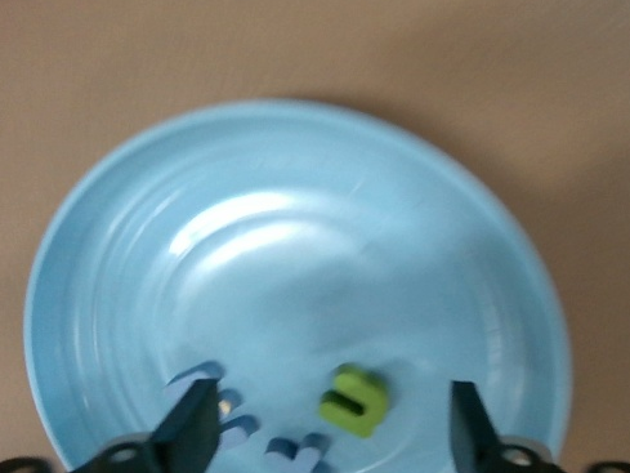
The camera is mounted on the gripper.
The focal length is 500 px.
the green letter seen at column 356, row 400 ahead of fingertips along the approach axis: 1.2in.
